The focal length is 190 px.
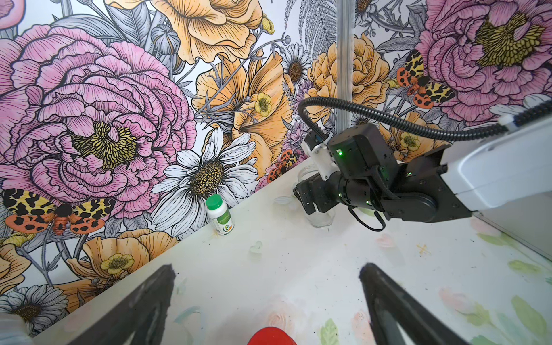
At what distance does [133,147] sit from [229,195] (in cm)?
28.0

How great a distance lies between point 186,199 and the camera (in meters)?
0.524

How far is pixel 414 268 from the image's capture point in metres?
0.375

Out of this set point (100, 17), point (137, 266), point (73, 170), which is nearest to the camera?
point (100, 17)

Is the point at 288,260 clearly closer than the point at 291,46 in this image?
Yes

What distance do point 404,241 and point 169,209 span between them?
1.847 feet

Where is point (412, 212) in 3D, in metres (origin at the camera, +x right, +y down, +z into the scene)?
(0.181, 0.054, 0.246)

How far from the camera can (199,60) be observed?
434 mm

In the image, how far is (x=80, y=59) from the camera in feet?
1.087

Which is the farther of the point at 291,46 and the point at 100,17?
the point at 291,46

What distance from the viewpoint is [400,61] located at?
0.555m

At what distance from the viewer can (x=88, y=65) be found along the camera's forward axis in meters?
0.340

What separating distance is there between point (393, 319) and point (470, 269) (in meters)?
0.440

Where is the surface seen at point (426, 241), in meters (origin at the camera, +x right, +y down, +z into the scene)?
(0.333, 0.148, 0.411)

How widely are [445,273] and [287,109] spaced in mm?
522

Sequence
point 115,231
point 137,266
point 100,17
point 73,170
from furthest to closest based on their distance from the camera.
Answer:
point 137,266 → point 115,231 → point 73,170 → point 100,17

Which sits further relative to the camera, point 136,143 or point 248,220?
point 248,220

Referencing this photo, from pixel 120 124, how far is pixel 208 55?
0.232m

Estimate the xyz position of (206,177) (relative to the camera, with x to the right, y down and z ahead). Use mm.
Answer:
(-177, 28, 538)

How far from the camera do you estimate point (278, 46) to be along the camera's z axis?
0.531m

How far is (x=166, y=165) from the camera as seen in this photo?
1.532ft

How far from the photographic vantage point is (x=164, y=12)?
0.374 metres

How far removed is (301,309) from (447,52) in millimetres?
638
